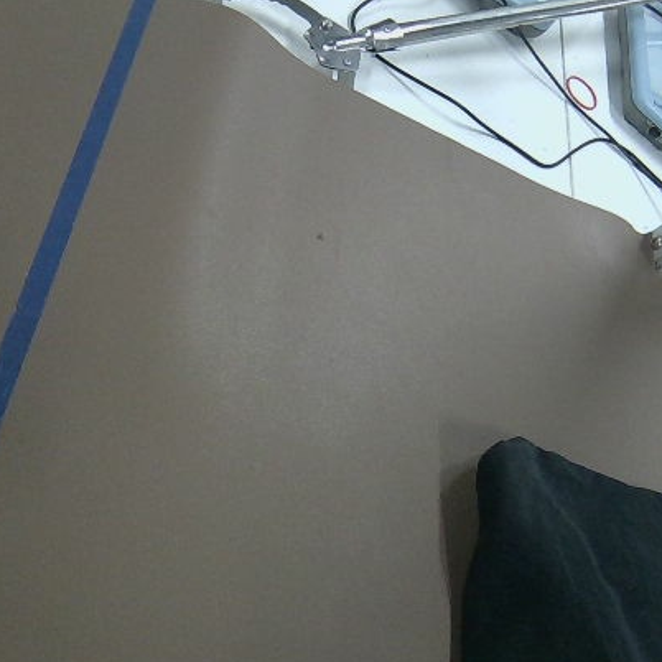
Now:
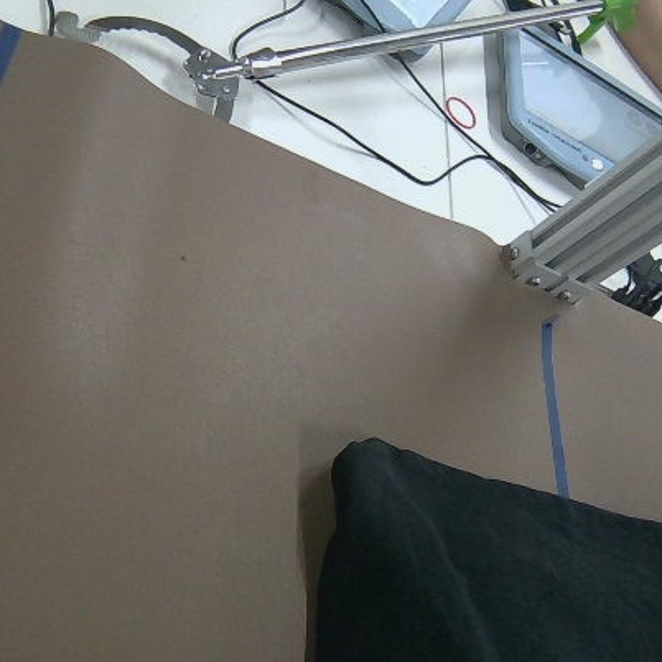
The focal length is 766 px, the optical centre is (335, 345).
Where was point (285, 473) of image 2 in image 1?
[426, 471]
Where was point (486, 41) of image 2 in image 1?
[607, 18]
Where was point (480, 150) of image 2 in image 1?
[601, 133]
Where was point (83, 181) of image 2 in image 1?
[219, 152]
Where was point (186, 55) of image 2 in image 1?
[307, 25]
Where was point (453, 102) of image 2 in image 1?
[574, 82]
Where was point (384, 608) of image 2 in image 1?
[536, 625]
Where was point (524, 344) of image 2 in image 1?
out of view
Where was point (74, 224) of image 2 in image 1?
[212, 197]
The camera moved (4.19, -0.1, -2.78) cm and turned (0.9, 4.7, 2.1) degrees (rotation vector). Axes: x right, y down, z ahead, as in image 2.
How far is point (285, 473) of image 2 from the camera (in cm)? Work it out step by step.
In image 1: (426, 471)
Lens distortion: small
Corrected for the turn = (426, 471) rotated by (-0.9, -4.7, -2.1) degrees = (368, 480)
Disparity in x = 368 - 285 = 83 px
Pixels from centre = 368 - 335 = 33 px
Depth = (focal length * move right - pixels from centre * move ahead) / disparity = (766 * 4.19 - 33 * (-2.78)) / 83 = (3209.54 - (-91.74)) / 83 = 3301.28 / 83 = 39.8 cm
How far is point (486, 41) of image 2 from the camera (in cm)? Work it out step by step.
In image 1: (607, 18)
Lens distortion: small
Corrected for the turn = (607, 18) rotated by (-0.9, -4.7, -2.1) degrees = (525, 32)
Disparity in x = 525 - 486 = 39 px
Pixels from centre = 525 - 335 = 190 px
Depth = (focal length * move right - pixels from centre * move ahead) / disparity = (766 * 4.19 - 190 * (-2.78)) / 39 = (3209.54 - (-528.2)) / 39 = 3737.74 / 39 = 95.8 cm
